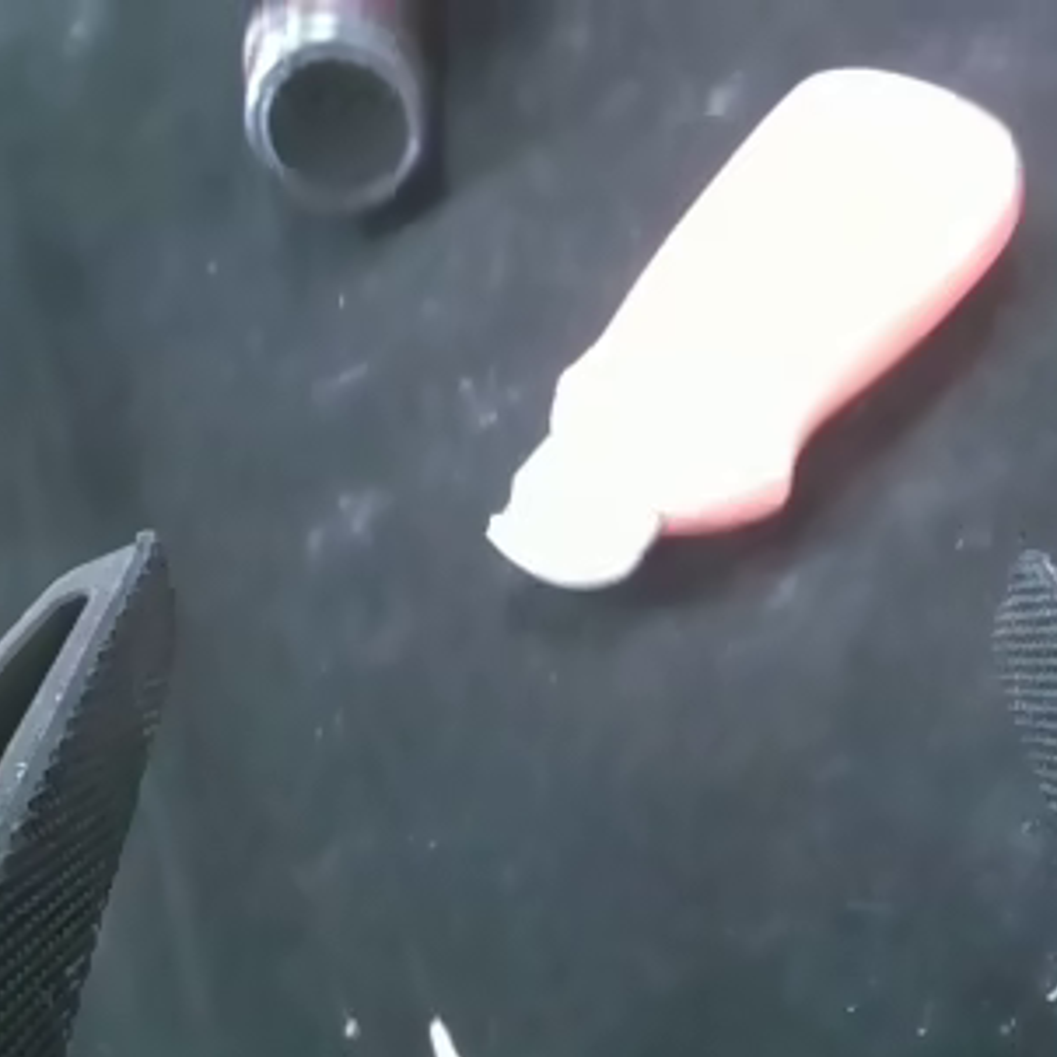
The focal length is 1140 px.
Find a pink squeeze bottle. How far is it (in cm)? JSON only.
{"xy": [803, 299], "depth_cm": 21.6}
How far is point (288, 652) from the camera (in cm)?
26.1
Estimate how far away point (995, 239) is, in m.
0.213
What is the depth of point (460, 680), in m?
0.238
